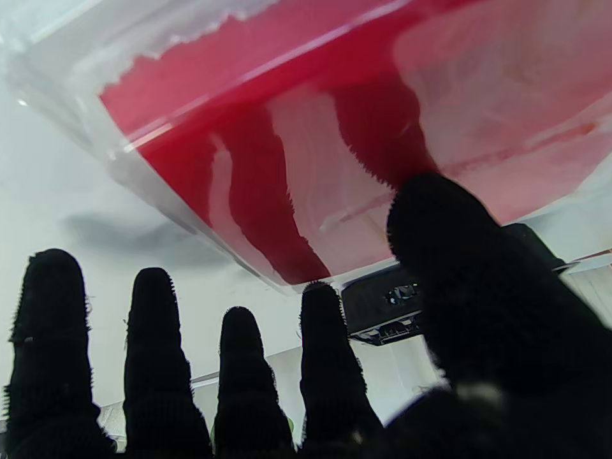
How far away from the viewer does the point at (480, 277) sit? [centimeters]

6.3 centimetres

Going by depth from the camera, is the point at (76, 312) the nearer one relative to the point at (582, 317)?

No

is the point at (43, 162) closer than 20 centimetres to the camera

Yes

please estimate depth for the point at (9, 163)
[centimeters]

8.5 centimetres

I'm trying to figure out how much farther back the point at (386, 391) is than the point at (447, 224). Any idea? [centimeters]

45.1 centimetres

